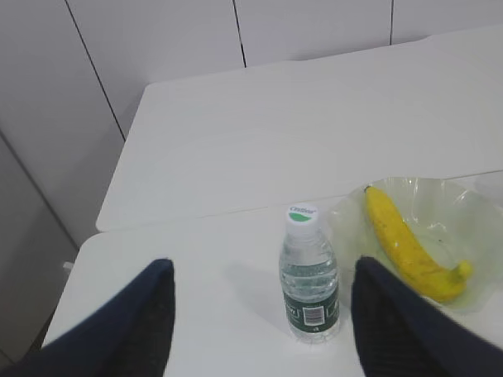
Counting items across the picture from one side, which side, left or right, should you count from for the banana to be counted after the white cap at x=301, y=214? left
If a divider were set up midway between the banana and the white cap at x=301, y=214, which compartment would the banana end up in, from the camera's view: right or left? right
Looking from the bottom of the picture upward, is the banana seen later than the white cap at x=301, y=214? no
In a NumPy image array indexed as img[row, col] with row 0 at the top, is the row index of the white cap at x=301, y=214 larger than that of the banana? no
